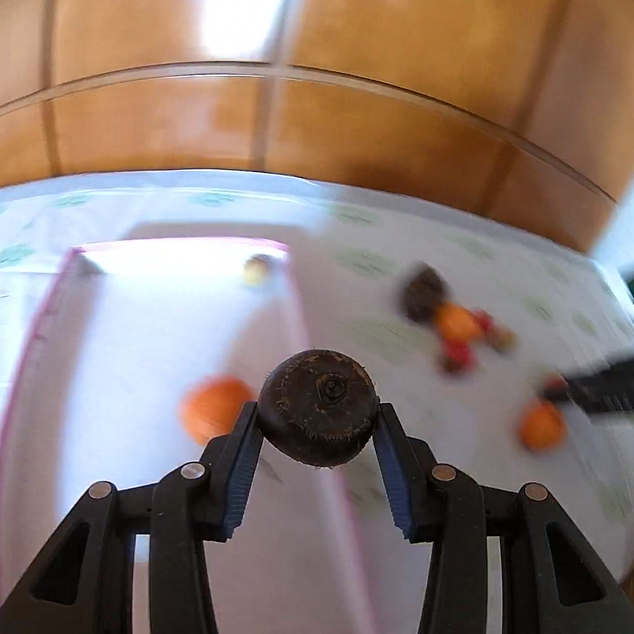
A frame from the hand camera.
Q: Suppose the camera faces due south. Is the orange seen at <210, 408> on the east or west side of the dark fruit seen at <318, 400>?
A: east
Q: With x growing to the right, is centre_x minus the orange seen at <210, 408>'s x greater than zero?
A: yes
